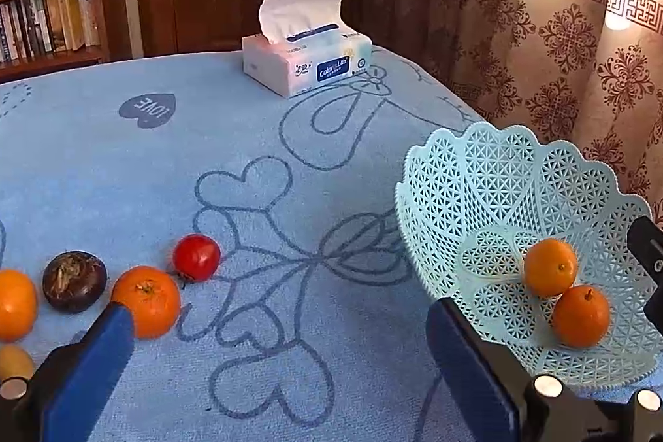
Quick check: width of the red cherry tomato? Reply in plain English.
=> Approximately 2.7 cm.
Can you estimate how far the dark brown rough-skinned round fruit located at (75, 276) is from the large orange located at (147, 291)? Reply in plain English.
=> ~5.3 cm
Which of these two is further from the camera: the tissue pack, the large orange located at (147, 291)? Reply in plain English.
=> The tissue pack is more distant.
Distance of the red cherry tomato from the lens? Reply in plain English.
=> Close to 22.6 cm.
